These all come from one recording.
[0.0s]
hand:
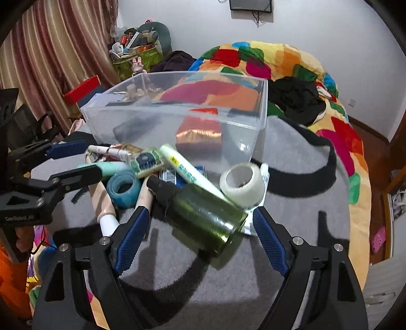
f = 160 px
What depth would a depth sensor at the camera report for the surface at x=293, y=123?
about 21.9cm
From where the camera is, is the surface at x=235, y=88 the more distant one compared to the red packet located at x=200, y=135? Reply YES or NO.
YES
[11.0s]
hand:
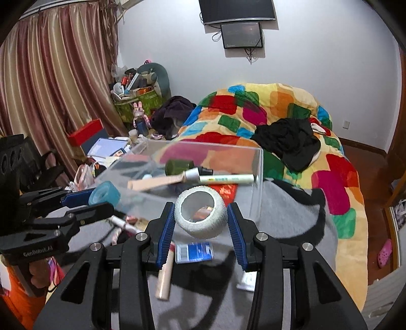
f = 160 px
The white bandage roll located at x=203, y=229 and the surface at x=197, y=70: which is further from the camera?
the surface at x=197, y=70
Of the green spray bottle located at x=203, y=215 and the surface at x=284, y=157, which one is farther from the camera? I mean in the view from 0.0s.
the surface at x=284, y=157
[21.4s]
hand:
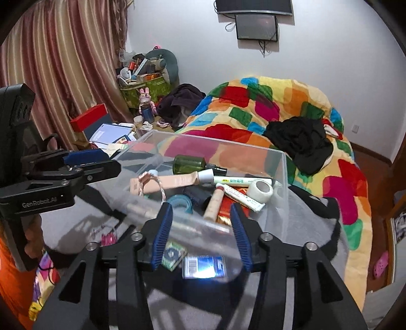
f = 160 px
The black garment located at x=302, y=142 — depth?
about 51.0cm
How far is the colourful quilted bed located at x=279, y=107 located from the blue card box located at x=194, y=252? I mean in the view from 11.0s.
about 81.4cm
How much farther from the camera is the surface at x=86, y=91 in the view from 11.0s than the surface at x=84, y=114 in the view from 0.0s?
112.5cm
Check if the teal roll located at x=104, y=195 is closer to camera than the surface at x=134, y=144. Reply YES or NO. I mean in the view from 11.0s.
YES
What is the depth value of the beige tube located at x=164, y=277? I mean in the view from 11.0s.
about 15.2cm
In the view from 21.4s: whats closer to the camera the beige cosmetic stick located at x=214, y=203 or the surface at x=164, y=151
the beige cosmetic stick located at x=214, y=203
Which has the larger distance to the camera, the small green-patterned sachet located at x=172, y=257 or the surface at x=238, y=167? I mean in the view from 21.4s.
the surface at x=238, y=167
